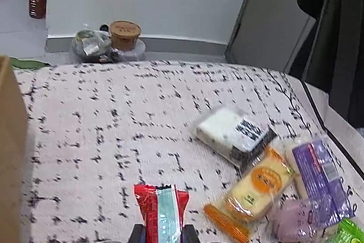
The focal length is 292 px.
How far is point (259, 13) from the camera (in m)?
1.157
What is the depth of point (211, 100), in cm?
36.5
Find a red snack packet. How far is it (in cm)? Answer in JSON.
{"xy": [162, 237], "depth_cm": 13.3}
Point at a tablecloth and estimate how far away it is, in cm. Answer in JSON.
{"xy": [104, 135], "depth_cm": 30.0}
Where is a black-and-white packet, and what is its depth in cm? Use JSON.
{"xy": [231, 132], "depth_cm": 28.3}
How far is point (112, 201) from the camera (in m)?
0.252
